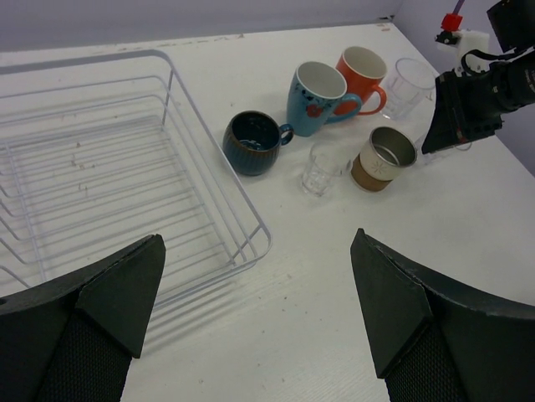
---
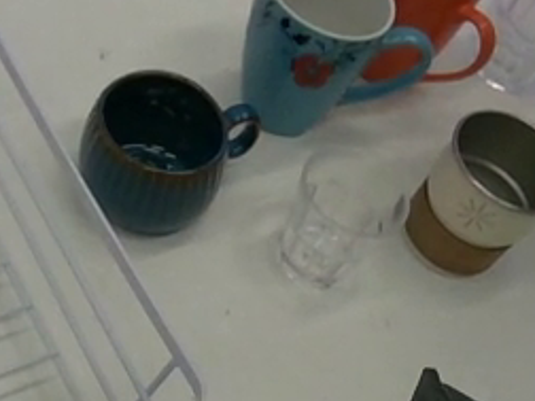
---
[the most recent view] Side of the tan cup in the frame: right.
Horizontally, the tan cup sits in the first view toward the right.
